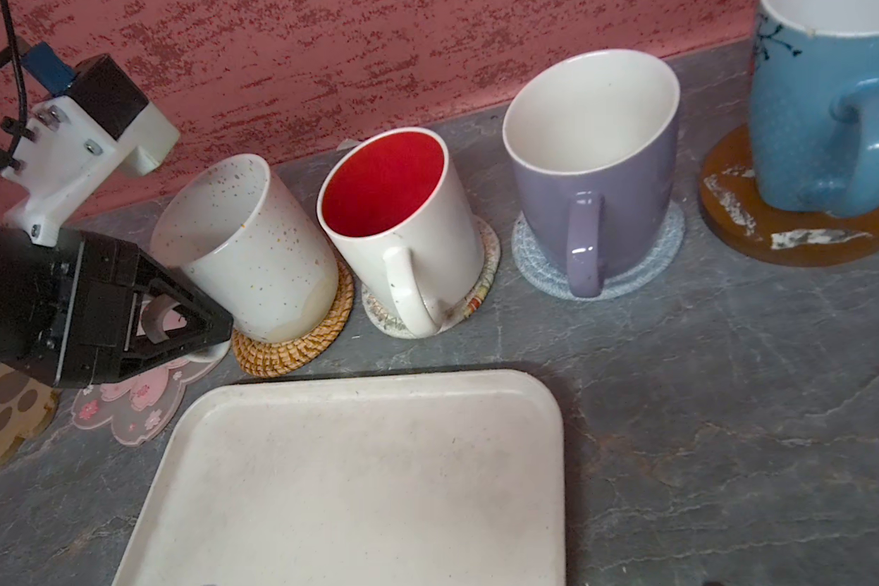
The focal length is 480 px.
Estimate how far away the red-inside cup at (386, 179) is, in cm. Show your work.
Real size: about 8.1 cm
Edges: (328, 226), (437, 141)
Size in pixels = sqrt((437 - 328)^2 + (226 - 141)^2) = 138 px
Depth = focal length * real size / size in pixels = 480 * 8.1 / 138 = 28.2 cm
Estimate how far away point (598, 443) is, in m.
0.251
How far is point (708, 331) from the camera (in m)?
0.261
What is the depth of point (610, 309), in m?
0.287
